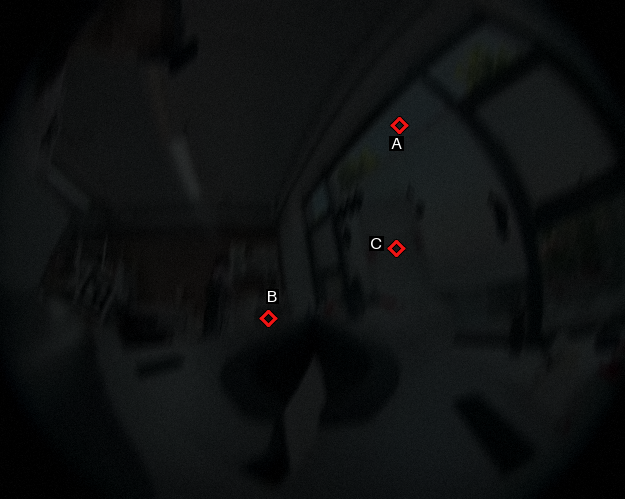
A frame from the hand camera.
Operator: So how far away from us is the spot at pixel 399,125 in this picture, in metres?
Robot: 1.05 m.
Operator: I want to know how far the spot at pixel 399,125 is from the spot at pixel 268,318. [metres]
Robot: 3.84 m.
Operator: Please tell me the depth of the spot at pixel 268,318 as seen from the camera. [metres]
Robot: 2.99 m.
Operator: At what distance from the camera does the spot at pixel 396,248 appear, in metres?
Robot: 0.51 m.
